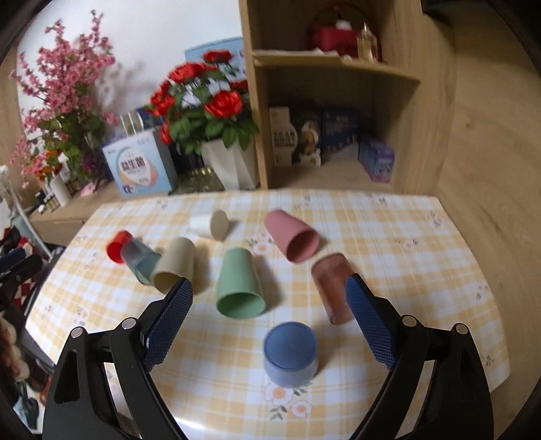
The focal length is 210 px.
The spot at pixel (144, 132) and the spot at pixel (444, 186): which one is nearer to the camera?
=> The spot at pixel (444, 186)
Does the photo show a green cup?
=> Yes
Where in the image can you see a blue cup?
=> (291, 352)
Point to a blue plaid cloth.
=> Can't see any blue plaid cloth
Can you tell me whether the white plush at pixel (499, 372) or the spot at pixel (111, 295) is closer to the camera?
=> Not found
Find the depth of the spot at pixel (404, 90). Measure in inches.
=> 15.8 inches
